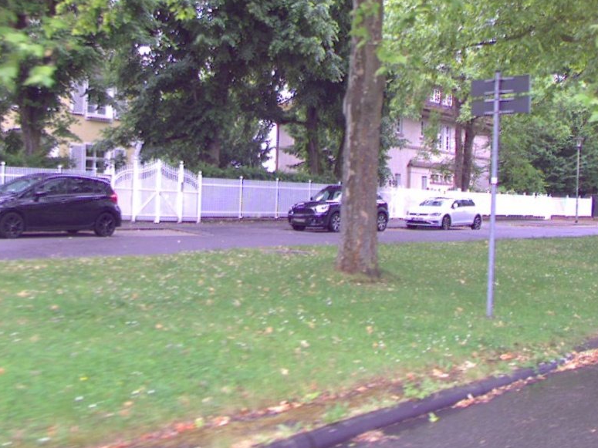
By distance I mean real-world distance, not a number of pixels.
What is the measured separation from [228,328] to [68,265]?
3.62m

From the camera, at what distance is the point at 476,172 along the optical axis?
48.2 meters

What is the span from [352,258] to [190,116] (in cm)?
2051

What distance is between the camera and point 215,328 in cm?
739

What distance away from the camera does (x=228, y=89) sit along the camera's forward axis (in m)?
36.4

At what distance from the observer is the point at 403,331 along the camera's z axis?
8.18 meters

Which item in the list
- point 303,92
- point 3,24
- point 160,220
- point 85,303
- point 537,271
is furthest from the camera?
point 303,92

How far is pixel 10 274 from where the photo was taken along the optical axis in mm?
9125

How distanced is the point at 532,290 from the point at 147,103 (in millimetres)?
22025

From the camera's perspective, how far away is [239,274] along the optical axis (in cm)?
1047

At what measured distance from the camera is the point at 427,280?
38.9 ft

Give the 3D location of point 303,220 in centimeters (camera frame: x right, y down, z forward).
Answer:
(12, -12, 2624)

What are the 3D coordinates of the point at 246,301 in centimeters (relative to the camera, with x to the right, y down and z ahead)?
(-62, 87, 885)

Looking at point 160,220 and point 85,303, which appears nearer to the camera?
point 85,303

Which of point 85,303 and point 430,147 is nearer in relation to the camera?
point 85,303

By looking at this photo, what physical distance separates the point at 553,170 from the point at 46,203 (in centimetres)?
4407

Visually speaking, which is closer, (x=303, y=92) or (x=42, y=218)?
(x=42, y=218)

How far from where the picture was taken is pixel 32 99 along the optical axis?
79.3ft

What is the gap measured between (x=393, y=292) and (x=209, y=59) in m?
22.4

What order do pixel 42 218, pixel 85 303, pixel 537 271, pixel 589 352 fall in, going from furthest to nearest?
pixel 42 218, pixel 537 271, pixel 589 352, pixel 85 303

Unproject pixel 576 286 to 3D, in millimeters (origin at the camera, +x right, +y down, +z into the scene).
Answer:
(4500, 980, 12915)

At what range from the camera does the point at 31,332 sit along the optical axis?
6.66 metres

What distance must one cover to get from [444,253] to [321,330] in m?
8.37
